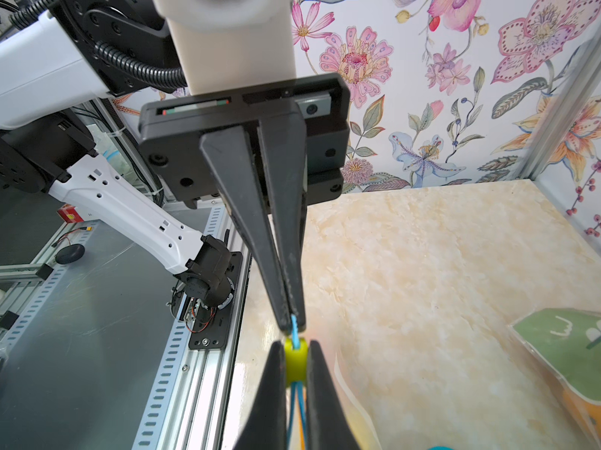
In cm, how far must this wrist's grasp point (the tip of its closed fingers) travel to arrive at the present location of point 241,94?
11.0

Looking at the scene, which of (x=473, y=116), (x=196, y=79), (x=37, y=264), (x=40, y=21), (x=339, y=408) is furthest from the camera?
(x=37, y=264)

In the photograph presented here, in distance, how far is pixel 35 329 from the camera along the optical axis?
1.805ft

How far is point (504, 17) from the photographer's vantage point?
44.6 centimetres

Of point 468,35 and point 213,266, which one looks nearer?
point 213,266

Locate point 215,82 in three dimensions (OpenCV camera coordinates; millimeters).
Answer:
(-40, -63, 116)

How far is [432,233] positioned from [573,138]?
36.4 cm

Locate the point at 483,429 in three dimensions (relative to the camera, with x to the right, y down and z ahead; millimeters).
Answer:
(252, 262, 355)

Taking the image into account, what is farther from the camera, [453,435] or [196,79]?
[453,435]

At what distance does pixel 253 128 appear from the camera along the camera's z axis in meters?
0.109

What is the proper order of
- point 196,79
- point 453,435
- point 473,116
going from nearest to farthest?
point 196,79 → point 453,435 → point 473,116

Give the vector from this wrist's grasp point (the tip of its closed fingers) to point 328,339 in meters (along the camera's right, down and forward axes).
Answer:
(0.048, 0.143, 0.359)

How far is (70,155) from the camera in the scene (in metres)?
0.321

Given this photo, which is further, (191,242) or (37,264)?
(37,264)

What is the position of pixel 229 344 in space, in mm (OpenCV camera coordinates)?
(-131, 206, 475)

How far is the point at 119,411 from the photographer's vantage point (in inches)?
17.02

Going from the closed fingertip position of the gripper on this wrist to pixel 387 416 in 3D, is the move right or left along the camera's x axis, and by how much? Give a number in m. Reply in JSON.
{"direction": "right", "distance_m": 0.126}

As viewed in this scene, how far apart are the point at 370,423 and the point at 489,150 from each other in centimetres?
64.6

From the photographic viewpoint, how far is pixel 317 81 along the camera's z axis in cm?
11.8

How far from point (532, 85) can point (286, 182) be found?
2.330ft

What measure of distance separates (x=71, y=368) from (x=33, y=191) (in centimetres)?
35.7

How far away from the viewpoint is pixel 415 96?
55.4cm

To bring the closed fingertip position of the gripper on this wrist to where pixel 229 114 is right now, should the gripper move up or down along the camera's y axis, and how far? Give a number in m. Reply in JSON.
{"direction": "up", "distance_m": 0.092}

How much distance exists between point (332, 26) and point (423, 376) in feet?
1.952

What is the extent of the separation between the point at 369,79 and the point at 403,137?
0.545ft

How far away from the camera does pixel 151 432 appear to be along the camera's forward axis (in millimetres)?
408

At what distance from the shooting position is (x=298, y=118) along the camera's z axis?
10.8cm
